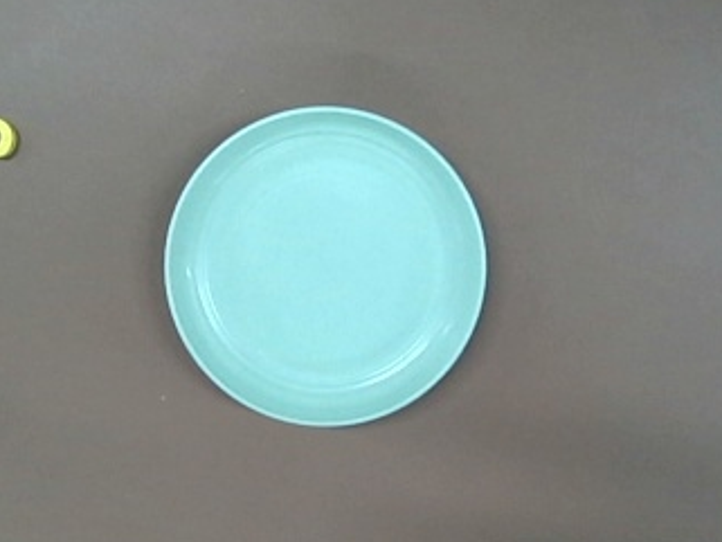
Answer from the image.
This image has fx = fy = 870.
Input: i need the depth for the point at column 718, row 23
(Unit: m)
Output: 0.553
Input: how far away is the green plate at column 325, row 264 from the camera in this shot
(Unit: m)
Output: 0.561
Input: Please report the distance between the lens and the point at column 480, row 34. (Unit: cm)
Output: 55.2
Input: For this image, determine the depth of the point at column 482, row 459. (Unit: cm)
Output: 58.3
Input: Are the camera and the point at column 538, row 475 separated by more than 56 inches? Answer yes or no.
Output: no
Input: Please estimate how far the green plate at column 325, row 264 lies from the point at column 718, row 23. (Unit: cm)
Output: 28.1
